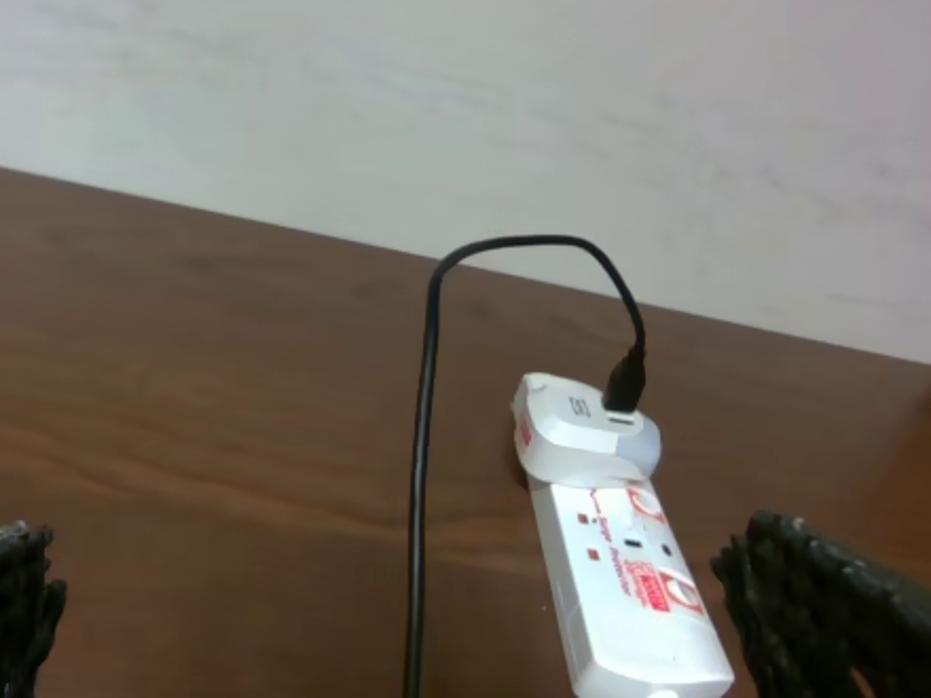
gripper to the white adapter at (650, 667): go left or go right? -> Right.
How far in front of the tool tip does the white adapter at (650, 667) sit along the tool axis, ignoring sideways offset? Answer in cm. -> 11.6 cm.
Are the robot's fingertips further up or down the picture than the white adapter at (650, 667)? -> Up.
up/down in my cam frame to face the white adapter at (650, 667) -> Down.
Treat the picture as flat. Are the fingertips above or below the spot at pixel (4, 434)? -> Below.
